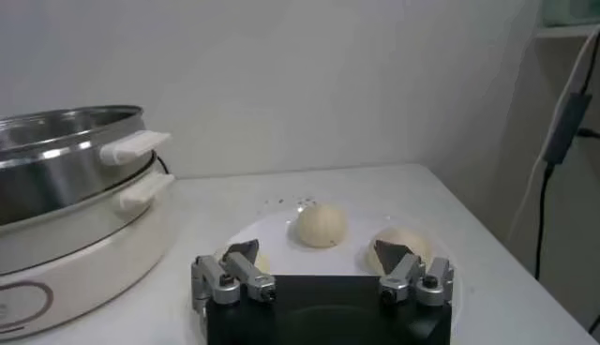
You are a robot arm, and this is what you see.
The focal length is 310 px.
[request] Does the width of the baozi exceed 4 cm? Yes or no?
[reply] Yes
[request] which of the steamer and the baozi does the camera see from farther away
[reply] The baozi
